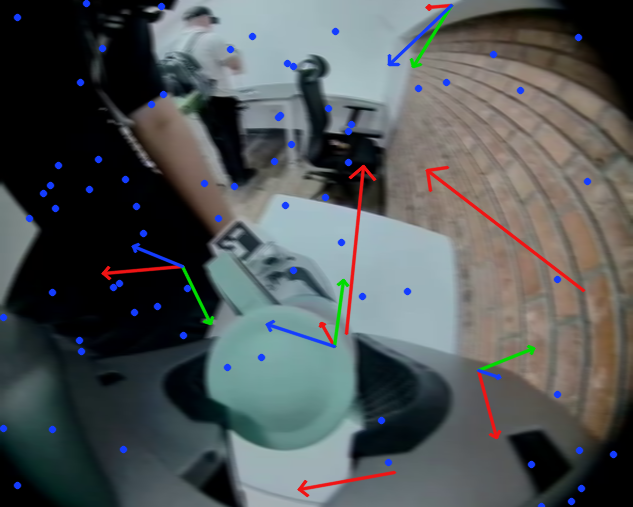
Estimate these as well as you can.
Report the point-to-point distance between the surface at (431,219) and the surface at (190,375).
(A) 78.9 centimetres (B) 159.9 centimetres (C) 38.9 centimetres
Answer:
(A)
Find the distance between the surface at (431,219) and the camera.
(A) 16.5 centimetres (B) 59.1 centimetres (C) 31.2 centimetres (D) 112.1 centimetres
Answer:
(B)
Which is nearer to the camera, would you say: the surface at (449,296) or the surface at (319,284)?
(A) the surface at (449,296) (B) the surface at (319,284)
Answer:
(B)
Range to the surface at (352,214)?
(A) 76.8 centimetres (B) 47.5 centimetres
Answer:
(B)
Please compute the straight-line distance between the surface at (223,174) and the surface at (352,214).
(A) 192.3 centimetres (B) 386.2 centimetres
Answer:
(A)
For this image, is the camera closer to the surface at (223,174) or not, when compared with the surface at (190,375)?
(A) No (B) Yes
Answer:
(A)
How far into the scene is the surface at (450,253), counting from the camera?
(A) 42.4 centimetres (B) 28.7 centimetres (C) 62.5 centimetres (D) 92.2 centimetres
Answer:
(A)
